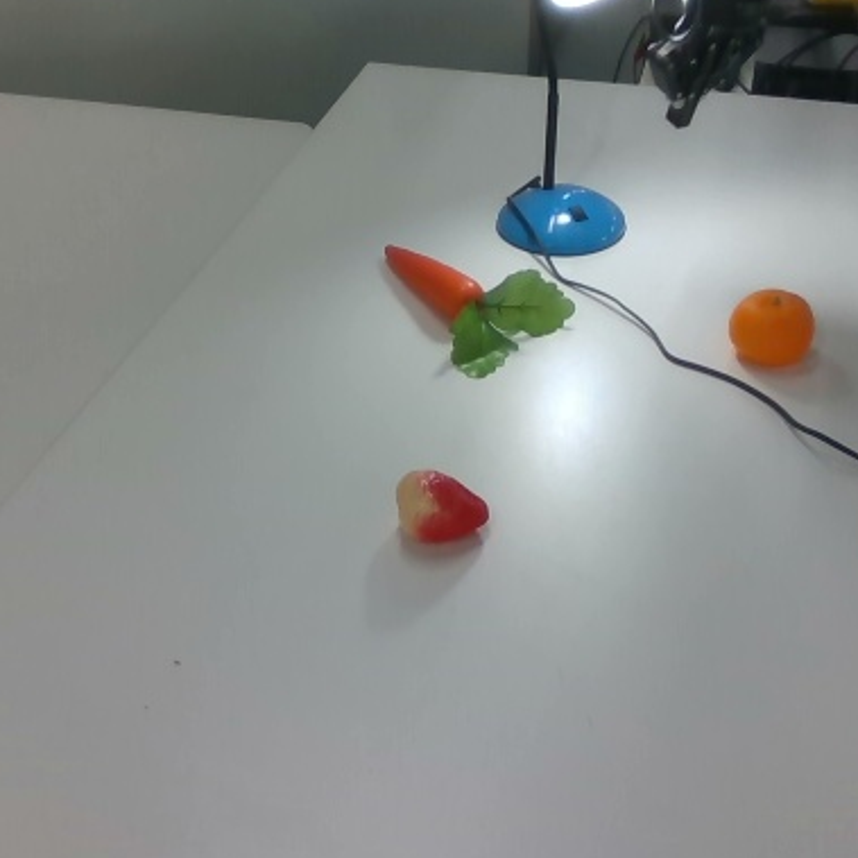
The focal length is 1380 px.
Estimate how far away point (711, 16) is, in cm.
122.6
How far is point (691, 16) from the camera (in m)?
1.239
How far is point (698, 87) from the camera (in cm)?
132.0
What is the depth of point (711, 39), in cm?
126.7
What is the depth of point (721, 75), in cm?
131.9
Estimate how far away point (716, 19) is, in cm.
122.6
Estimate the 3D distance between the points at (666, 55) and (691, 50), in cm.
2.4
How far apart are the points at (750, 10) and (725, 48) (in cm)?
5.9
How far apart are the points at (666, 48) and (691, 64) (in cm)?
3.5
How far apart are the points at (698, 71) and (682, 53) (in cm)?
2.7
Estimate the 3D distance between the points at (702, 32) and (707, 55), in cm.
2.3
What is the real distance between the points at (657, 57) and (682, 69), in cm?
4.9
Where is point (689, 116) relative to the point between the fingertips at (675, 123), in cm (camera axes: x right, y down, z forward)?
1.0, -0.3, -1.4
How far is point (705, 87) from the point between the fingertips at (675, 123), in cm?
5.1
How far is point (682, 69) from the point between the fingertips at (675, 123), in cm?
6.9
